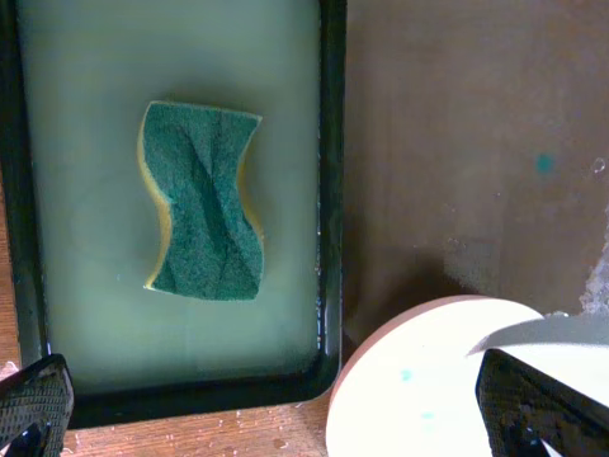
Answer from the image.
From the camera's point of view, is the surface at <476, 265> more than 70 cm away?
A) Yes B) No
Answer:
B) No
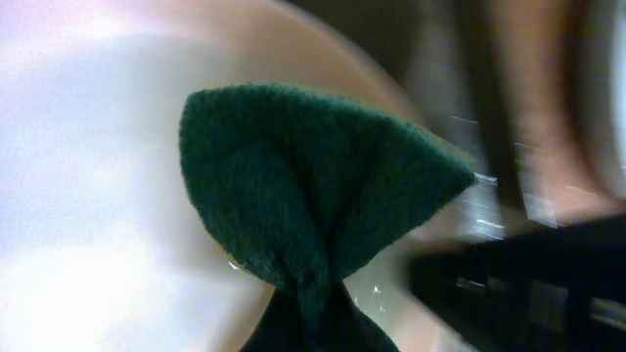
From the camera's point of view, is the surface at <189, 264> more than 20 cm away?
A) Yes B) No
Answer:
B) No
